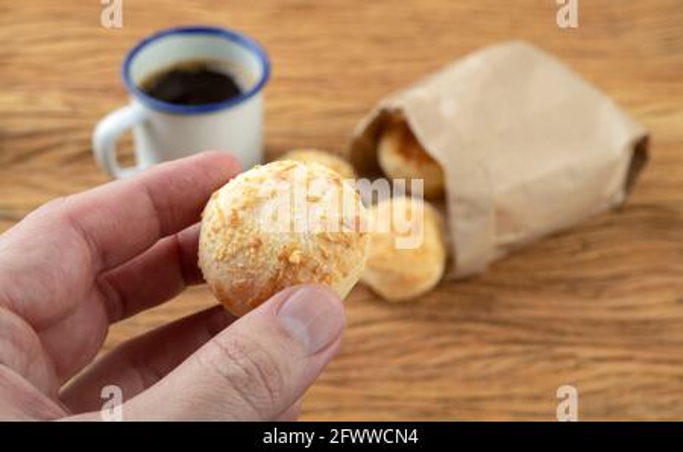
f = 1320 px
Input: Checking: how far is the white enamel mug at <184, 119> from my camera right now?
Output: about 63.8 centimetres
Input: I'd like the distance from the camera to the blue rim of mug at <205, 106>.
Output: about 63.5 centimetres
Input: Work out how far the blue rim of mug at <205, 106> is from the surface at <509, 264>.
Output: about 16.9 centimetres
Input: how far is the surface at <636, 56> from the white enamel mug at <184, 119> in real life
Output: about 28.4 centimetres
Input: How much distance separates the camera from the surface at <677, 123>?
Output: about 72.5 centimetres
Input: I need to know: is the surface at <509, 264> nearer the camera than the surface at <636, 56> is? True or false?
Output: true
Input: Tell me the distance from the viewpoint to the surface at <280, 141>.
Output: about 70.9 centimetres
